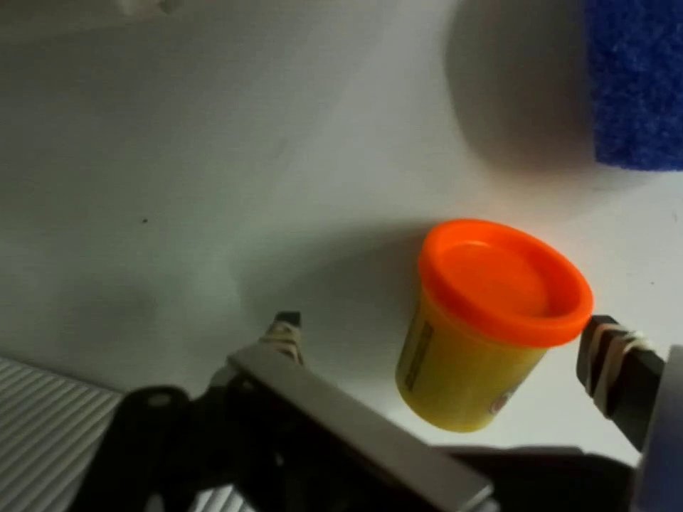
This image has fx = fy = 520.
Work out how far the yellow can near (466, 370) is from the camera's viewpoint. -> 14.6 cm.
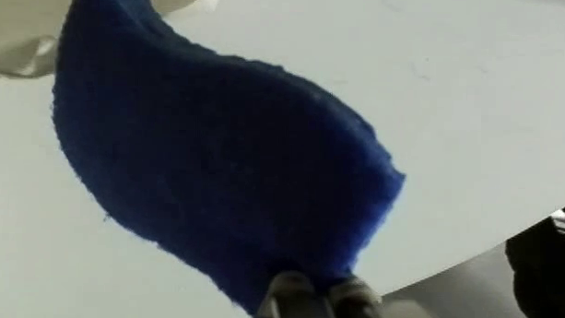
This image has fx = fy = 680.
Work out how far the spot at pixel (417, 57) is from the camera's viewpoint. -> 38.1 cm.
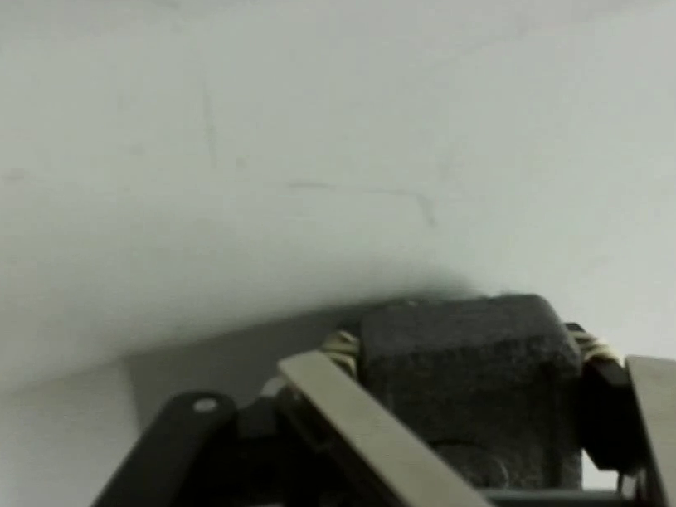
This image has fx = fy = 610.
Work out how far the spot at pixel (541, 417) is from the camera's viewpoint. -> 13.2 cm.
